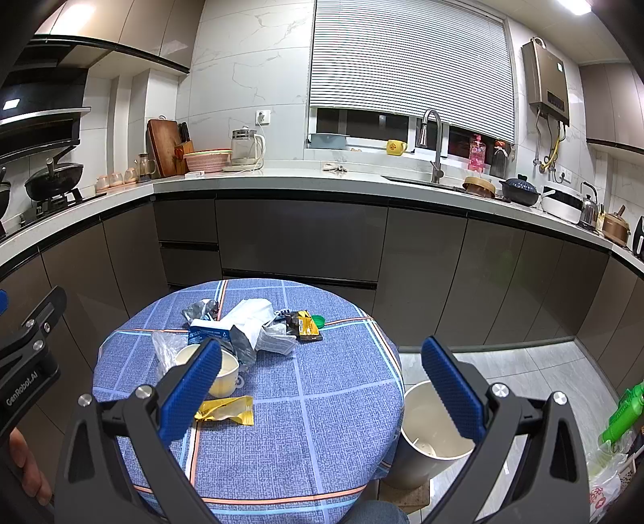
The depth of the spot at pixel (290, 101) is 47.6 inches.
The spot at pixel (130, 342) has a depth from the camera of 14.2 inches.
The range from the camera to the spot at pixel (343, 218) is 35.2 inches.
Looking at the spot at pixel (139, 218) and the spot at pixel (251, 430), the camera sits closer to the spot at pixel (251, 430).
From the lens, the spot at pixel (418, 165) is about 51.5 inches away.
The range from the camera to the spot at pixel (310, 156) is 53.0 inches.
